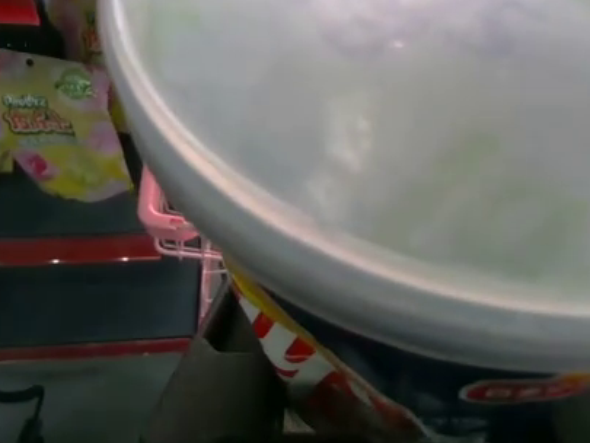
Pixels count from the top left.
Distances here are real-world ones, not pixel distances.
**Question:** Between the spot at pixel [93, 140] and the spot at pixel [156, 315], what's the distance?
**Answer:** It comes to 0.520 m.

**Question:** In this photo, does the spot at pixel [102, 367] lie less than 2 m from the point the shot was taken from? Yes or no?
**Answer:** yes

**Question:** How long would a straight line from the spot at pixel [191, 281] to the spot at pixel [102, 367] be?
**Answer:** Looks like 0.261 m.

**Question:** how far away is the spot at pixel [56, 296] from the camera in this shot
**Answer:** Around 1.026 m.

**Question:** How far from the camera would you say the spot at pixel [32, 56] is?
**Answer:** That's 0.545 m.

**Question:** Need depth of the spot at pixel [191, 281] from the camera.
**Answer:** Roughly 1.048 m from the viewpoint.

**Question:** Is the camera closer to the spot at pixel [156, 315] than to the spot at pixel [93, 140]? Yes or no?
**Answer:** no

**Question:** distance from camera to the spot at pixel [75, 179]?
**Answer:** Depth: 0.647 m.

